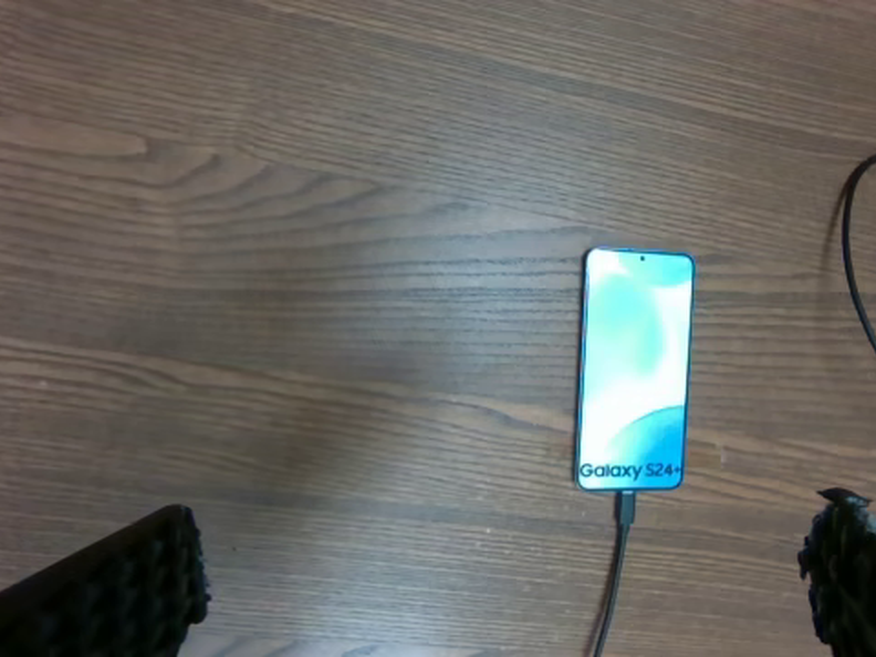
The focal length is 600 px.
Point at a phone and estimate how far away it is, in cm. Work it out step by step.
Location: (639, 281)
Edge pixels: (628, 490), (640, 251)
Apparent size = sqrt((640 - 628)^2 + (490 - 251)^2) = 239 px
Real size ≈ 15.6 cm
Depth = focal length * real size / apparent size = 600 * 15.6 / 239 = 39.2 cm
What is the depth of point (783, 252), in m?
0.412
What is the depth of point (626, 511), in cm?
39.3
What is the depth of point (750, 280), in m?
0.409
